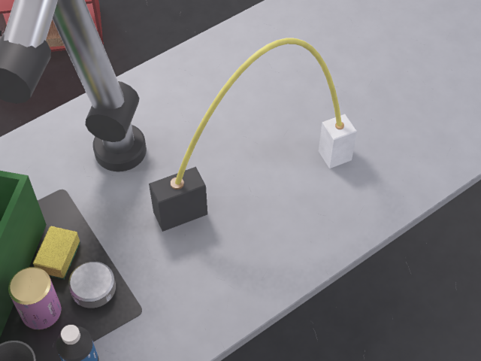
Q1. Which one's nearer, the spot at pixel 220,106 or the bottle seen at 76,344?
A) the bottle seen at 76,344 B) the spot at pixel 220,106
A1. A) the bottle seen at 76,344

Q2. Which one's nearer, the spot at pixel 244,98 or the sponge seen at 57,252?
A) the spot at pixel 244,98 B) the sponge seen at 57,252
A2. B) the sponge seen at 57,252

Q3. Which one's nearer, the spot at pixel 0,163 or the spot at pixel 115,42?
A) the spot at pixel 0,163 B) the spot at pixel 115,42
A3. A) the spot at pixel 0,163

